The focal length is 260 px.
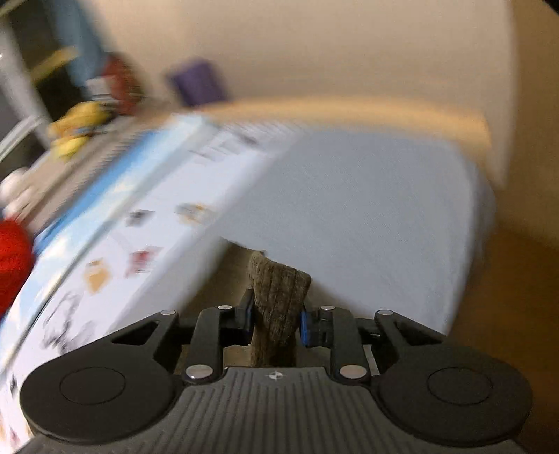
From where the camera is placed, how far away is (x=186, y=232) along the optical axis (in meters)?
0.429

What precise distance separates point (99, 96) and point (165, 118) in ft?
1.855

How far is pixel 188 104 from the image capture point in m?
1.123

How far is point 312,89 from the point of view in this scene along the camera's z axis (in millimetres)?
886

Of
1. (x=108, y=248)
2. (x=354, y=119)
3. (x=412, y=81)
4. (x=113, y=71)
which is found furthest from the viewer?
(x=113, y=71)

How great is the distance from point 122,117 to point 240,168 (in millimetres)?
1095

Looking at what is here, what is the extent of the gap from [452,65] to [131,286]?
917 mm

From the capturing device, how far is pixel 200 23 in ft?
2.897

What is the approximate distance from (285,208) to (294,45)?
762 millimetres

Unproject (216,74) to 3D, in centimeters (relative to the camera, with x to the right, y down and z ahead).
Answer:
(-30.5, -79.4, 110.5)

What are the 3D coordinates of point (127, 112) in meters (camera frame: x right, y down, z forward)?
(-0.804, -0.654, 1.125)

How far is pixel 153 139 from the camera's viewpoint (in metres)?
0.954

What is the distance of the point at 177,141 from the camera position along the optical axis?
0.744 metres

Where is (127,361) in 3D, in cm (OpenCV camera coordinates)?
(-4.0, 3.3, 5.5)

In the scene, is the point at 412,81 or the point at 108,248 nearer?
the point at 108,248

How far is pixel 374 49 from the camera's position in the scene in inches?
24.13

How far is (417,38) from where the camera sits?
495 millimetres

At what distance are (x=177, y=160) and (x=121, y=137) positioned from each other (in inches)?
30.81

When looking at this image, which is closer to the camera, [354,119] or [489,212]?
[489,212]

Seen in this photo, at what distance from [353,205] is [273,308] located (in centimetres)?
25.2

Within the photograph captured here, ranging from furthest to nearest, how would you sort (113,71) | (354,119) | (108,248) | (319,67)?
(113,71), (319,67), (108,248), (354,119)

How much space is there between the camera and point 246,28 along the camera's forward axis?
0.806 metres
